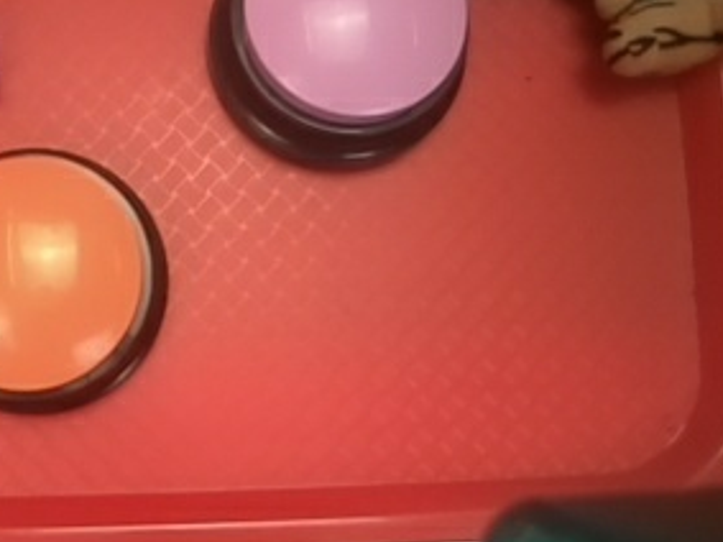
What is the depth value of the tray at (x=461, y=346), in cm? Tell me briefly.
Answer: I'd estimate 30.2 cm.
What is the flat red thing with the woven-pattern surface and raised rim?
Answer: A red tray
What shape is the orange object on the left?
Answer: Round, with a domed top
If I'm looking through this camera, how far away is pixel (x=586, y=433), in cm? Tell me briefly.
Answer: Around 30.9 cm.
does pixel (x=468, y=384) exceed 20 cm in distance from the camera
(Y/N)
Answer: Y.
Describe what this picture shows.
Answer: A red textured tray holds a purple and an orange round button-like object with black bases, with a tan item with black markings partly visible in the top right corner and a dark blurry shape at the bottom right.
Depth estimate for pixel (x=256, y=164), please. Report lengths in cm. Tell me briefly.
Answer: 29.2 cm, roughly.
